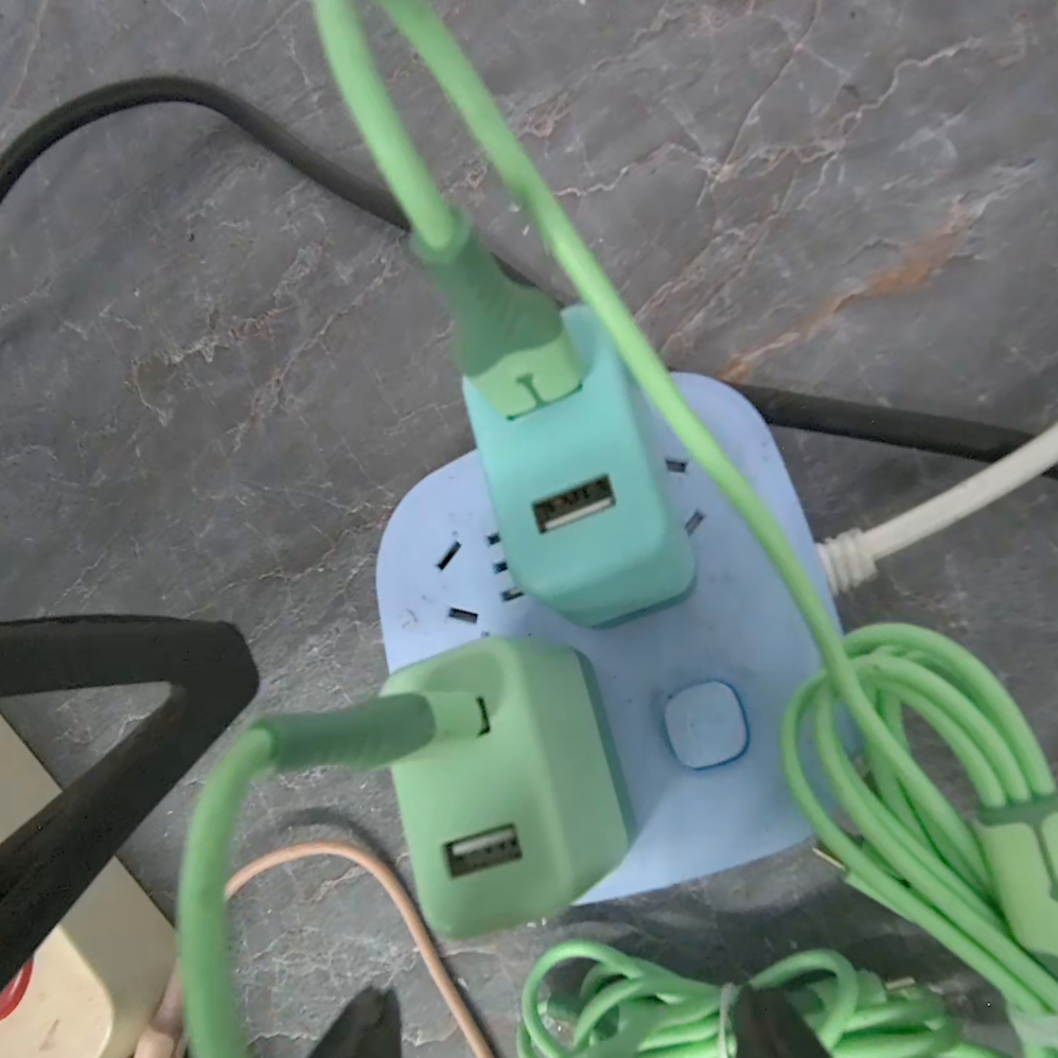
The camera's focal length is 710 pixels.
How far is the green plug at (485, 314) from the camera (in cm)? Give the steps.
Actual span ≈ 1.2 cm
Opposite edges: (455, 328), (540, 290)
Apparent span = √((540 − 455)² + (328 − 290)²) = 93 px
Distance = focal length × actual span ÷ apparent span = 710 × 1.2 ÷ 93 = 9.2 cm
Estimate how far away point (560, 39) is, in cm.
20.4
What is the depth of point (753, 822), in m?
0.139
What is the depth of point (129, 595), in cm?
23.5
